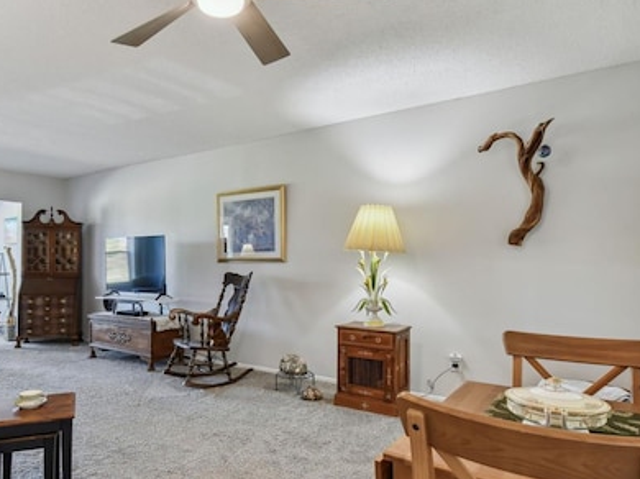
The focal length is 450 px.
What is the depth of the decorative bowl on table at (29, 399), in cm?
213.1
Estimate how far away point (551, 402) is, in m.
1.24
